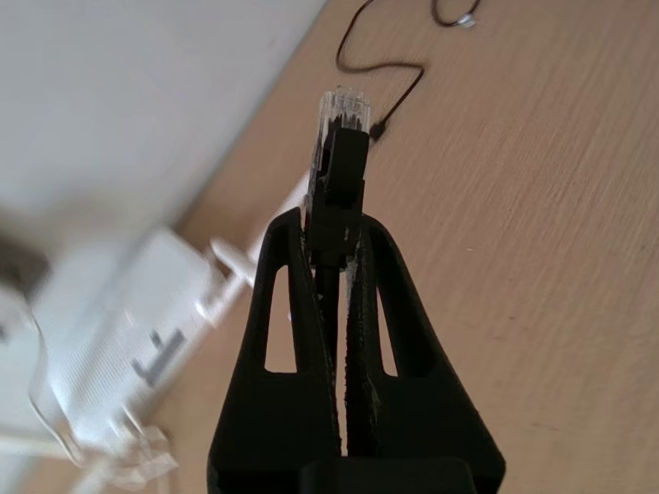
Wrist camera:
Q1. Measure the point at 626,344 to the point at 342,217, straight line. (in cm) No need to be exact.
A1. 27 centimeters

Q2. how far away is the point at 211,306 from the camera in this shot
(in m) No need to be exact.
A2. 0.44 meters

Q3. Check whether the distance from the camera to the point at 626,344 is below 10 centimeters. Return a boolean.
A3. false

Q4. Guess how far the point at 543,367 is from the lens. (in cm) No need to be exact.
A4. 32 centimeters

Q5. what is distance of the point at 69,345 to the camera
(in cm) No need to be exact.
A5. 49 centimeters

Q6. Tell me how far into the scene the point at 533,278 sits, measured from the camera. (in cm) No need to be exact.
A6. 35 centimeters

